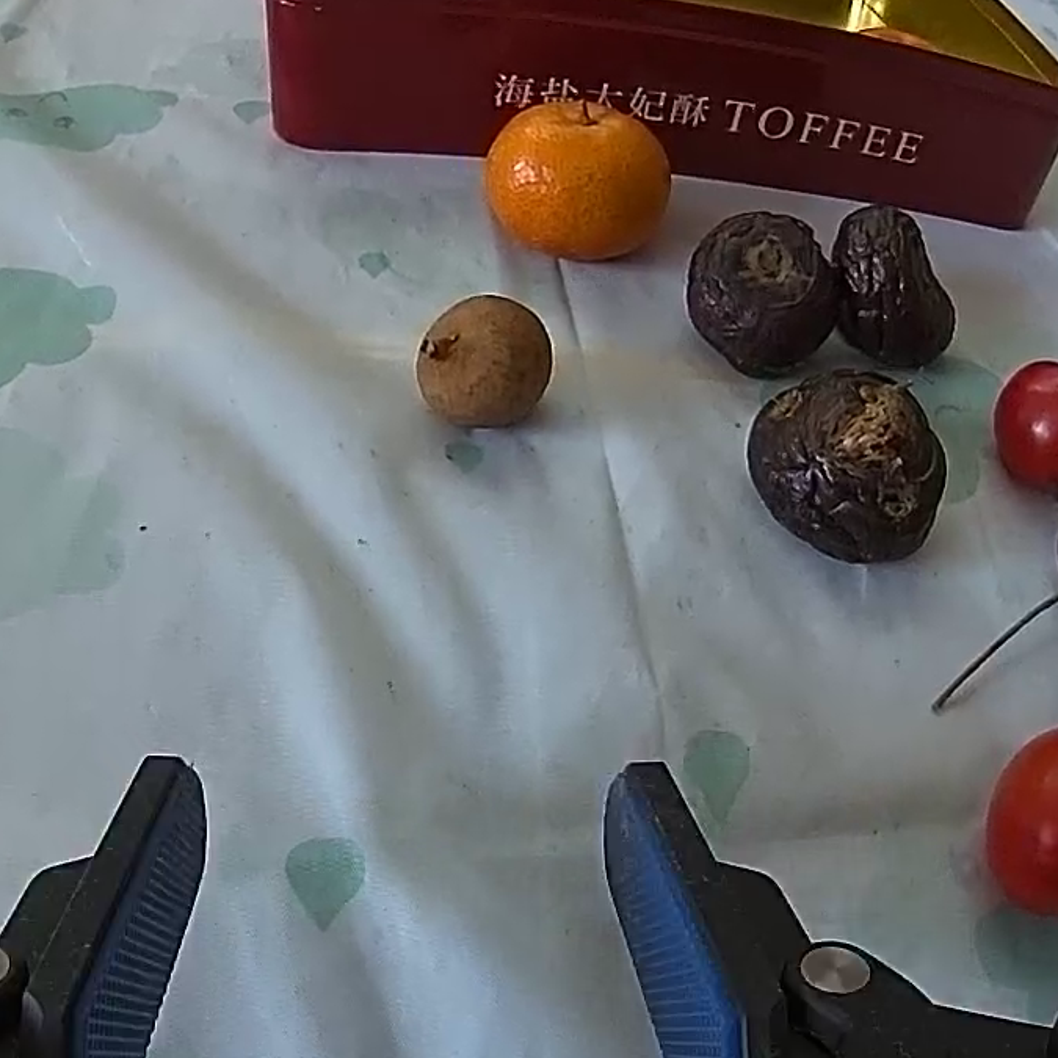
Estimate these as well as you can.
Which is the more compact object in reality, the smooth orange at (572, 173) or the small brown fruit at (486, 356)?
Options: the small brown fruit | the smooth orange
the small brown fruit
What horizontal direction, left or right, takes the small brown fruit at (486, 356) to the small brownish fruit at (844, 455) in this picture?
Options: left | right
right
To get to the smooth orange at (572, 173) in this view, which way must the small brownish fruit at (844, 455) slide, left or right?
Options: right | left
left
Assuming the small brown fruit at (486, 356) stays put, should the smooth orange at (572, 173) be carried down or up in the picture to reach it?
Options: down | up
down
Toward the small brownish fruit at (844, 455) in the image: is the smooth orange at (572, 173) moved up or down?
Options: up | down
down
